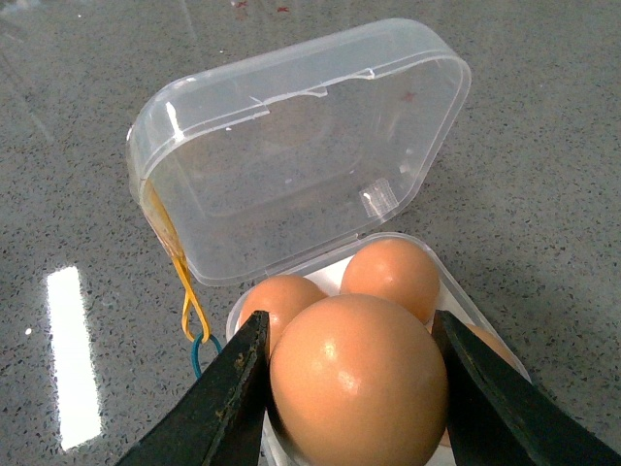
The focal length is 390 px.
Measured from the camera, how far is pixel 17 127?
13.09 inches

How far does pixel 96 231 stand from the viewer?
9.92 inches

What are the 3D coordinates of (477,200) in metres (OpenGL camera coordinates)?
(0.108, 0.024, -0.249)

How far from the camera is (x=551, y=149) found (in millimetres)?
274

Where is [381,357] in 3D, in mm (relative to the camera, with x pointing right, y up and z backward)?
(14, -23, -75)

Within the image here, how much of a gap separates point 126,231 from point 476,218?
22.4 cm

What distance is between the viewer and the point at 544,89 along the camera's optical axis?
0.318m

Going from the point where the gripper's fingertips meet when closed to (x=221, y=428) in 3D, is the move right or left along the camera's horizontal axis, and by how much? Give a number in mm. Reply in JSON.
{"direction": "left", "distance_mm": 23}

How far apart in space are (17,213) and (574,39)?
19.51 inches

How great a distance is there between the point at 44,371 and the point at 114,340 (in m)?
0.036

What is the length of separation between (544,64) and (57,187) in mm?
416

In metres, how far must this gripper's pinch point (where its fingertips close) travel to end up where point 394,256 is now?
0.063

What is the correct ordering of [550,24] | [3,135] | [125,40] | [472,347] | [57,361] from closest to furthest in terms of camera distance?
1. [472,347]
2. [57,361]
3. [3,135]
4. [550,24]
5. [125,40]

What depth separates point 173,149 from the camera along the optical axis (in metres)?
0.088

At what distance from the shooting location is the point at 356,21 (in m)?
0.413

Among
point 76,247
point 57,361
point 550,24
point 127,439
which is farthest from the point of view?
point 550,24

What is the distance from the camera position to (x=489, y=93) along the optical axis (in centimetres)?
32.0

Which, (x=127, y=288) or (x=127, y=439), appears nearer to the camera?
(x=127, y=439)

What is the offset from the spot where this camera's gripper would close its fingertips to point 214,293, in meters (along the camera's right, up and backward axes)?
(-0.062, -0.009, -0.117)

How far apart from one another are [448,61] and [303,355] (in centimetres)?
8.5

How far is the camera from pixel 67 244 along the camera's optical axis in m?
0.248

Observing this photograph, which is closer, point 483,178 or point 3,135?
point 483,178

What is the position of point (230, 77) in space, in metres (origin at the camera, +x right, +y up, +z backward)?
(-0.020, 0.039, -0.094)

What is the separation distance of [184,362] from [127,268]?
75mm

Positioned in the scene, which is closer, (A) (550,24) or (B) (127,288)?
(B) (127,288)

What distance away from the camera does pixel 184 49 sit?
39.6 centimetres

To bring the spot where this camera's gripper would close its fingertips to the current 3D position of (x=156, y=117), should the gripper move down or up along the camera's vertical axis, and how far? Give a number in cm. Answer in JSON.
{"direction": "up", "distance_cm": 5.1}
